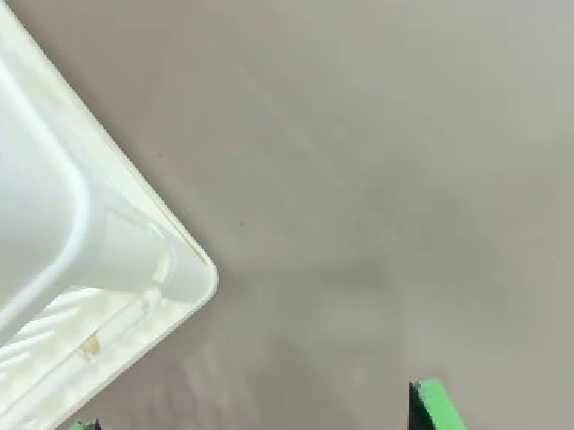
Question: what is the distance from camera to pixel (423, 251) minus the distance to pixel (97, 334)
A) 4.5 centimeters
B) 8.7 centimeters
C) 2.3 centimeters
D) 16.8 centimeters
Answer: B) 8.7 centimeters

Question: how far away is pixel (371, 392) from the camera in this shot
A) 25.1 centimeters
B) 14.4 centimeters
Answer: A) 25.1 centimeters

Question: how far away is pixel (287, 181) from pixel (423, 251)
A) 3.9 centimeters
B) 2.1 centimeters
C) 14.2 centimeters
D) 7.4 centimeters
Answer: D) 7.4 centimeters

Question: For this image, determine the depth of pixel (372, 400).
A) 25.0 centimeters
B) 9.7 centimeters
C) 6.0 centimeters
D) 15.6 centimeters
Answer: A) 25.0 centimeters

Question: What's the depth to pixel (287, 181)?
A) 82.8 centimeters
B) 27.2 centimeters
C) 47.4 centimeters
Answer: B) 27.2 centimeters

